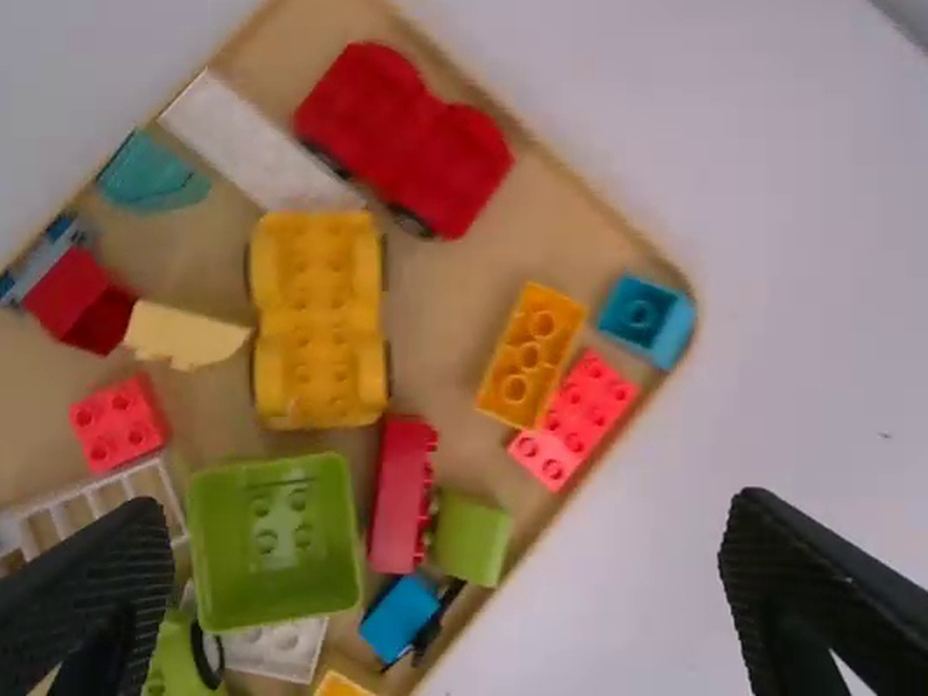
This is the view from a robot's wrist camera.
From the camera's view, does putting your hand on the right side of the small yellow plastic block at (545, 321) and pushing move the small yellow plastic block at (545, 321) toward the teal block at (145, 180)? Yes.
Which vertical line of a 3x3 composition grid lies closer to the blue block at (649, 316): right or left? Right.
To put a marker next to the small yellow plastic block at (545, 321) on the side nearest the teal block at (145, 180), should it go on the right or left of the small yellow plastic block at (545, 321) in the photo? Left.
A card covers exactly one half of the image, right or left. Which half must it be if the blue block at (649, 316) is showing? Left.
